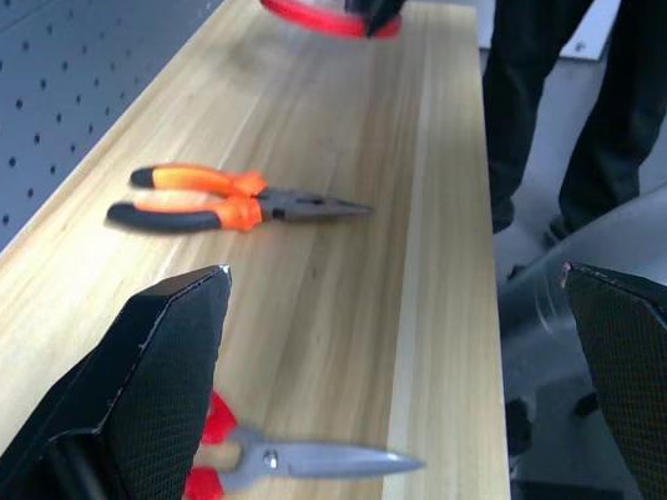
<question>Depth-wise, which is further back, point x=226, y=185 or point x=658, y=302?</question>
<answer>Point x=226, y=185</answer>
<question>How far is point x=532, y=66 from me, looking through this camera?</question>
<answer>Roughly 0.842 m</answer>
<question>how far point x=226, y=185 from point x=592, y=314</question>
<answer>Roughly 0.268 m</answer>
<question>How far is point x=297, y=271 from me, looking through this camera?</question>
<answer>Roughly 0.292 m</answer>
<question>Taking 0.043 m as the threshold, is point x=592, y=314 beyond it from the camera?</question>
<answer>Yes</answer>
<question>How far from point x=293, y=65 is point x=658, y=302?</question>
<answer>Roughly 0.435 m</answer>
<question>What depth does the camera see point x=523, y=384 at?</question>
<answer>Roughly 0.437 m</answer>
